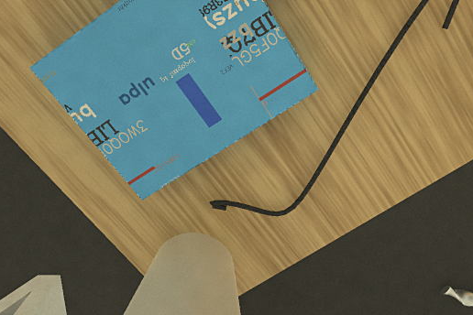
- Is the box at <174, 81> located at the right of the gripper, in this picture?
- no
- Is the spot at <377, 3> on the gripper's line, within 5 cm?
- no
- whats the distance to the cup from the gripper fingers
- 17.0 cm
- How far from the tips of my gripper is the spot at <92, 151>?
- 23.4 cm
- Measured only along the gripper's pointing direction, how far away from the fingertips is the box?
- 17.8 cm
